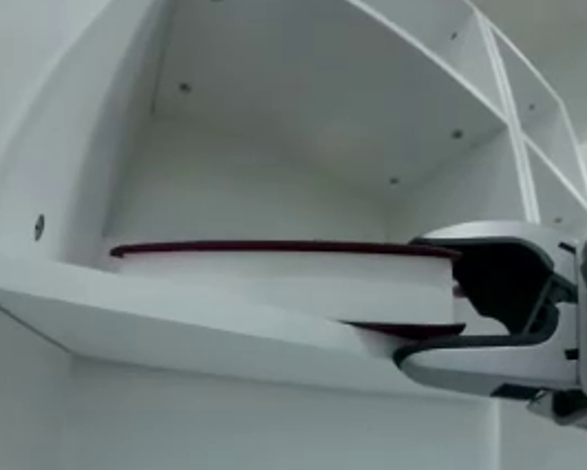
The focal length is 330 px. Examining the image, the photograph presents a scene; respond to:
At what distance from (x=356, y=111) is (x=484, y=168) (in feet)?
0.576

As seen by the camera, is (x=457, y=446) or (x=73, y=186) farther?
(x=457, y=446)

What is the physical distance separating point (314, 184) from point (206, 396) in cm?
33.1

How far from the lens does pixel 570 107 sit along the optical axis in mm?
3334

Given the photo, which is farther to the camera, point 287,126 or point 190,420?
point 287,126

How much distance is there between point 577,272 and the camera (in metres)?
0.153

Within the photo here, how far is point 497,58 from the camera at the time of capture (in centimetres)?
46.8

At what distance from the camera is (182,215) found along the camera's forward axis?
1.344ft

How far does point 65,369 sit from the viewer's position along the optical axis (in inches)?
10.51

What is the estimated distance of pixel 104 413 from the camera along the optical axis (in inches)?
11.38

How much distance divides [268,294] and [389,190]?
0.406 metres

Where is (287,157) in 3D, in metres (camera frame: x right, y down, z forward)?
(-0.009, -0.113, 0.508)

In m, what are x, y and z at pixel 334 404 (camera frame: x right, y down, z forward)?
(0.048, 0.217, 0.388)

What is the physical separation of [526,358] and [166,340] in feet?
0.635

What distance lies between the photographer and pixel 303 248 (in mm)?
193

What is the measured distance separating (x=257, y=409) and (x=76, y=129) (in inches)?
12.46

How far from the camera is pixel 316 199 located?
1.653 ft

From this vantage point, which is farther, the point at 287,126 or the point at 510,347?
the point at 287,126

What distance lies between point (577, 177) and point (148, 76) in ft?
2.301

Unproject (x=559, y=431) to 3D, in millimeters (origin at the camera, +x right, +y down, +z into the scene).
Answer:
(445, 306, 379)

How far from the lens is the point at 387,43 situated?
1.103 ft

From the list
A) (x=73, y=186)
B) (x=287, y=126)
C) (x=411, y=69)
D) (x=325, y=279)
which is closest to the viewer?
(x=325, y=279)

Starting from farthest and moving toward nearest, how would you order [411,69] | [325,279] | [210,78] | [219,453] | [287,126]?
[287,126], [210,78], [411,69], [219,453], [325,279]
